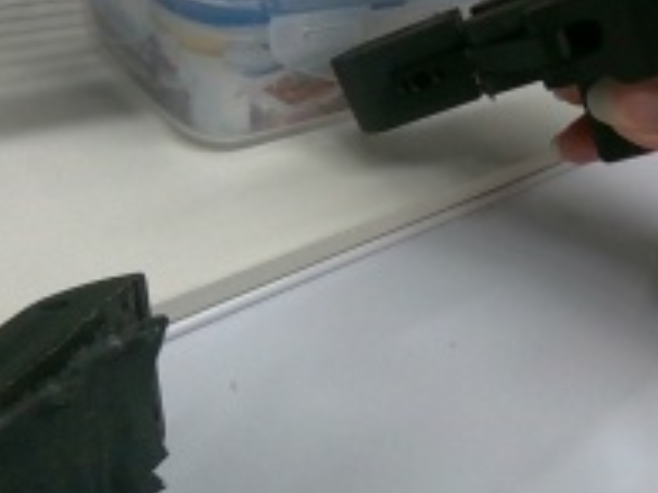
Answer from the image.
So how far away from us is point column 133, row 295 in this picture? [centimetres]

9.0 centimetres.

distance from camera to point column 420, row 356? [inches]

8.0 inches.

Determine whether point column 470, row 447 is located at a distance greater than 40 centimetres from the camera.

No.

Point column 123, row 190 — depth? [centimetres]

21.7 centimetres.

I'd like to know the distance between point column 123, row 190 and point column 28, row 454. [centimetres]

15.5 centimetres.

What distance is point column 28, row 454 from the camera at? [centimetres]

6.9 centimetres.

